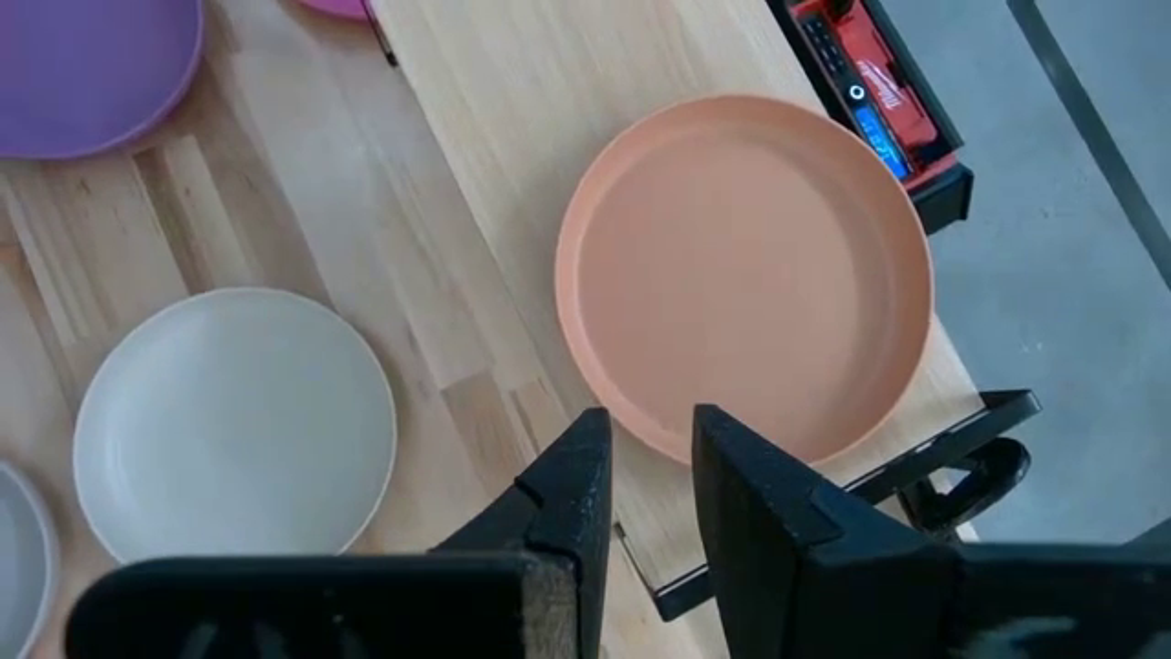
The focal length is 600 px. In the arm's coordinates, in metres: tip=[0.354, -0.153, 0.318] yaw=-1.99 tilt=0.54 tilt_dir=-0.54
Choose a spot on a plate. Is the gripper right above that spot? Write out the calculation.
Plate: at (745, 262)
Where the gripper would land: (580, 436)
Gap right in the picture ≈ 0.078 m
Gap up in the picture ≈ 0.087 m
Picture right, in the arm's axes = (cos(yaw), sin(yaw)) = (cos(-1.99), sin(-1.99)) = (-0.407, -0.913)
Picture up, in the arm's axes = (-sin(yaw), cos(yaw)) = (0.913, -0.407)
Move = gap right · picture right + gap up · picture up = 0.078 · (-0.407, -0.913) + 0.087 · (0.913, -0.407) = (0.048, -0.107) m
Target = tip + move = (0.354, -0.153) + (0.048, -0.107) = (0.402, -0.260) m
Length of the move = √(0.048² + (-0.107)²) = 0.117 m
Lined up (within 0.02 m)? 0.117 ≥ 0.02, so no
